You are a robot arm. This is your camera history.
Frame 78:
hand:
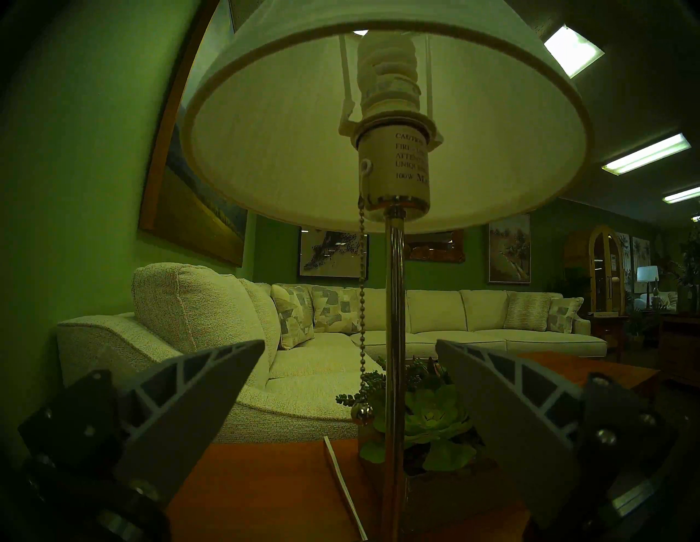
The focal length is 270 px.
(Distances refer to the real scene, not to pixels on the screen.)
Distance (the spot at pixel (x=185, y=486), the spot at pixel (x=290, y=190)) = 410 mm
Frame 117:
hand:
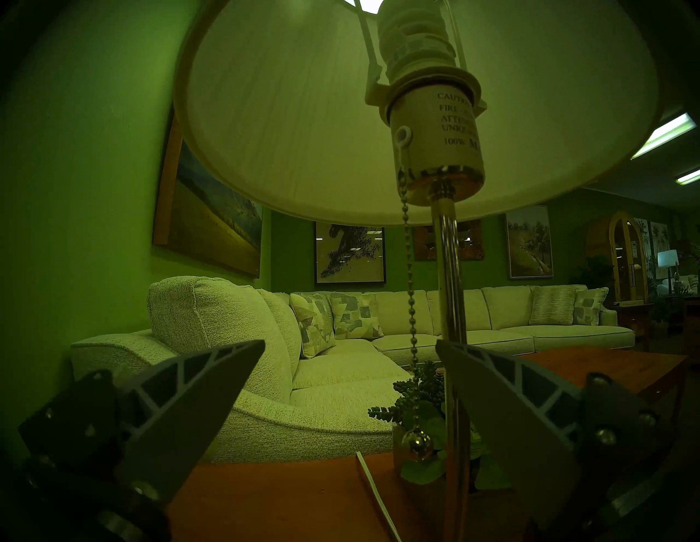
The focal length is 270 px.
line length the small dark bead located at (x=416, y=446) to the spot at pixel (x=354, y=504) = 301 mm
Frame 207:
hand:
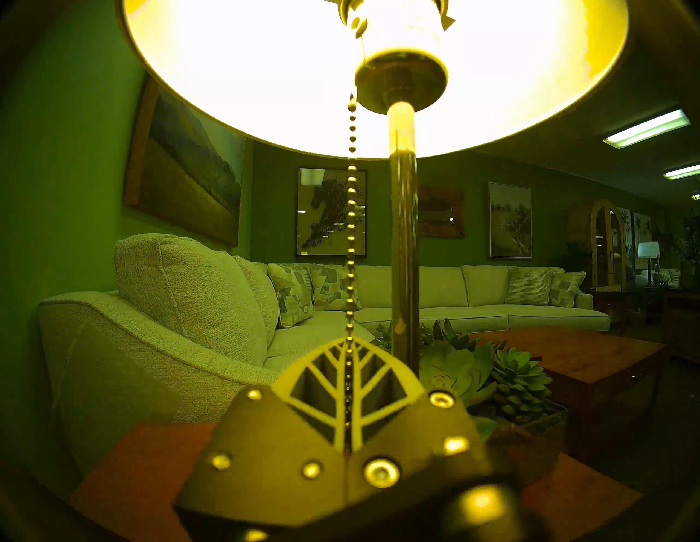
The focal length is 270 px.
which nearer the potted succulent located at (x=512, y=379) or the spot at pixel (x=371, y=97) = the spot at pixel (x=371, y=97)
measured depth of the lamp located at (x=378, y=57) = 99 mm
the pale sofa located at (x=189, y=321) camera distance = 527 mm
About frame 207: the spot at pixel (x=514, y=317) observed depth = 2189 mm
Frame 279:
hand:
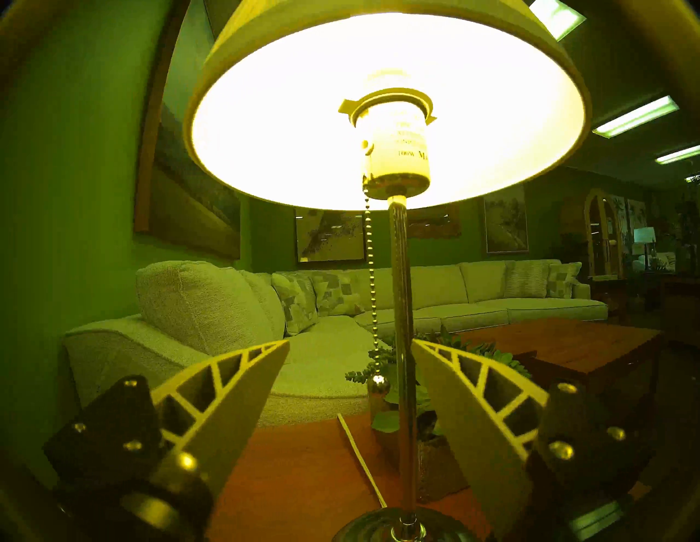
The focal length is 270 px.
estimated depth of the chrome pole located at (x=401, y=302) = 171 mm
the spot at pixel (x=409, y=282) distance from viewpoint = 173 mm
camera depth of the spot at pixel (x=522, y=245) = 3340 mm
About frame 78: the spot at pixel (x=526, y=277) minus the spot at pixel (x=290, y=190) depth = 3097 mm
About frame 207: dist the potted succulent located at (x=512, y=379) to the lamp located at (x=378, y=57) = 315 mm
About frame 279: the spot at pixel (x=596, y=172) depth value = 3727 mm
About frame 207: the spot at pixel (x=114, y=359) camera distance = 383 mm
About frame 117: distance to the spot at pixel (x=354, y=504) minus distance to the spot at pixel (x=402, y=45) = 172 mm
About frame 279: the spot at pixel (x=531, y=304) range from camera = 2374 mm
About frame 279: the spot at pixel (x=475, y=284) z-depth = 2820 mm
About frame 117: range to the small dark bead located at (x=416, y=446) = 108 mm
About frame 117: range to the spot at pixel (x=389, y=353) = 1946 mm
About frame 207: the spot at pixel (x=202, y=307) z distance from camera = 554 mm
